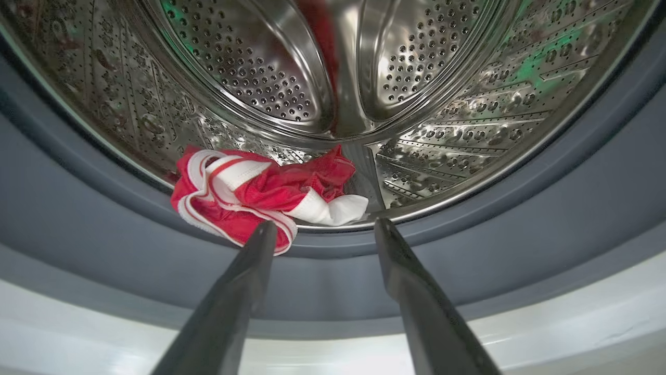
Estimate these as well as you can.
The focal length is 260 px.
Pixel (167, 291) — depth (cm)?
Depth: 13.6 cm.

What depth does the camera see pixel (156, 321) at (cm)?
Close to 12.1 cm.

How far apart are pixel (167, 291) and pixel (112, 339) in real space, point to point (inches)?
approx 1.2 in

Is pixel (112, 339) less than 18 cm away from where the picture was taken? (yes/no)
yes

